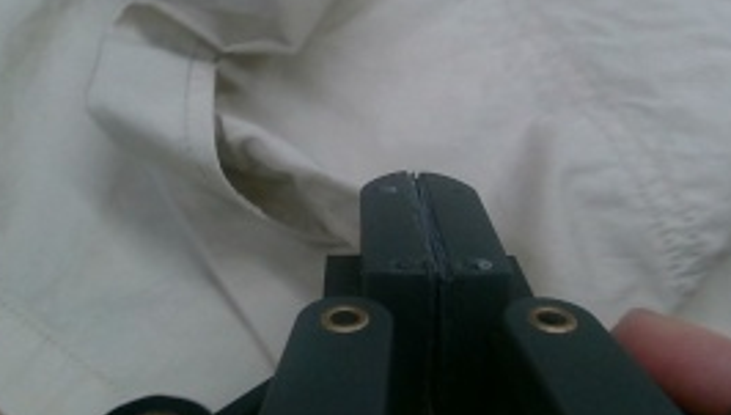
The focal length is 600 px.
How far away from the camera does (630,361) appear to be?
0.206 feet

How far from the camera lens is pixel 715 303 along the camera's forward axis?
131mm

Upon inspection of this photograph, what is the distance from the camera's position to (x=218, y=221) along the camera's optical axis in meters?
0.134

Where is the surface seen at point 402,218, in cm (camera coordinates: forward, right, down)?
(8.5, 0.5, 0.1)

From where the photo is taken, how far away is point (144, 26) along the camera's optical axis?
141mm

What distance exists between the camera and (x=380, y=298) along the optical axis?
2.98 inches

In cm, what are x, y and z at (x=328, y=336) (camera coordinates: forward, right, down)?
(6.7, -0.4, 1.4)

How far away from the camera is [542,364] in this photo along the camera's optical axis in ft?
0.206

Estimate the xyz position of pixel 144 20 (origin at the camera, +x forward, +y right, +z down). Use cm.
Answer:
(14.2, -5.3, -4.5)

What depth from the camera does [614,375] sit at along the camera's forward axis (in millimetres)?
61

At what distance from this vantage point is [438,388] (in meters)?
0.077

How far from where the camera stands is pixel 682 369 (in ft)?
0.231
